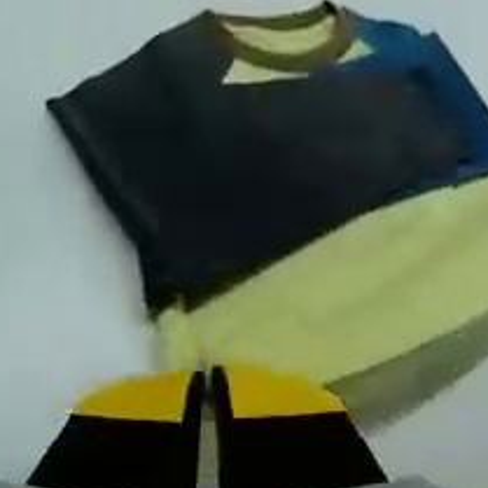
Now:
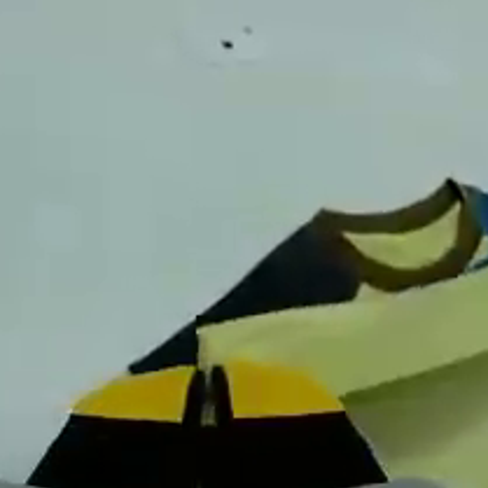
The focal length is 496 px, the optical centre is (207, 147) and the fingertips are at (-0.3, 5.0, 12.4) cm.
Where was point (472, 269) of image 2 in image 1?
[342, 65]
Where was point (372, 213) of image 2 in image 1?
[254, 17]
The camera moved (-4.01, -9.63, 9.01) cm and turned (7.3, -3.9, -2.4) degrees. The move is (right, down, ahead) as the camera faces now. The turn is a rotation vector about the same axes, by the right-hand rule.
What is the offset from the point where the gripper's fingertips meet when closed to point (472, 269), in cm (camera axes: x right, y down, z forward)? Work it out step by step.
In image 1: (342, 65)
Lens distortion: too large to triangulate
Estimated depth ≈ 28.9 cm
Right of the camera ≈ 17.6 cm
Down from the camera ≈ 8.2 cm
Offset = (right, down, depth) − fingertips = (17.6, 8.2, 28.9) − (-0.3, 5.0, 12.4) = (17.9, 3.2, 16.5) cm
Would the fingertips close on that exact spot? no
